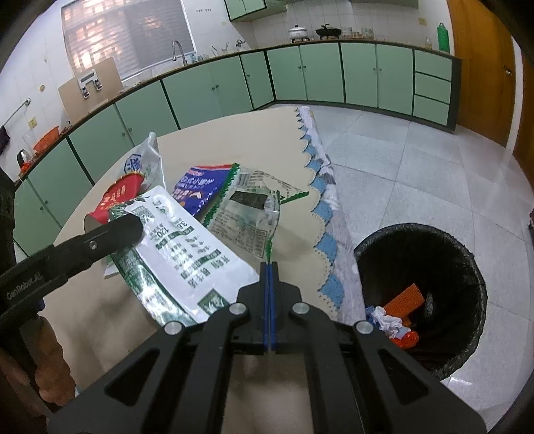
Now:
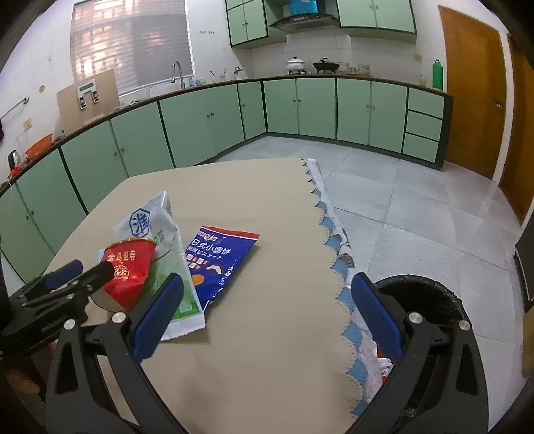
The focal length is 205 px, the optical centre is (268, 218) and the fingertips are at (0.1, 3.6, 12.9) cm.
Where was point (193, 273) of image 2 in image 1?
[177, 202]
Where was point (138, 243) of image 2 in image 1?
[128, 178]
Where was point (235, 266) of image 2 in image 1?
[214, 191]
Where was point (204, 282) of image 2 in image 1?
[184, 206]
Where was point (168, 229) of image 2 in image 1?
[153, 161]
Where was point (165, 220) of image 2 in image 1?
[151, 154]
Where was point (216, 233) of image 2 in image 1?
[203, 170]
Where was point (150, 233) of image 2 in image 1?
[140, 170]
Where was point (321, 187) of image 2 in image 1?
[310, 125]
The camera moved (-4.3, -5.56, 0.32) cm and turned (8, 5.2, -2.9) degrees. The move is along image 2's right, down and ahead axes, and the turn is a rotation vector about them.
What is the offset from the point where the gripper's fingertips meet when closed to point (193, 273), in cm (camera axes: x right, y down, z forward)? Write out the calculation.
Same point in image 1: (177, 202)
Lens distortion: too large to triangulate
Depth ≈ 21.1 cm
Right of the camera ≈ -8.4 cm
Down from the camera ≈ 6.1 cm
Offset = (right, down, depth) − fingertips = (-8.4, 6.1, 21.1) − (0.1, 3.6, 12.9) = (-8.5, 2.5, 8.2) cm
Is that point where the fingertips would close? no
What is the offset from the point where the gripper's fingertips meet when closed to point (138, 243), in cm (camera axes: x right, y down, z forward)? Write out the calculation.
Same point in image 1: (128, 178)
Lens distortion: too large to triangulate
Depth ≈ 18.7 cm
Right of the camera ≈ -14.0 cm
Down from the camera ≈ 2.7 cm
Offset = (right, down, depth) − fingertips = (-14.0, 2.7, 18.7) − (0.1, 3.6, 12.9) = (-14.1, -0.9, 5.8) cm
Is that point where the fingertips would close? no
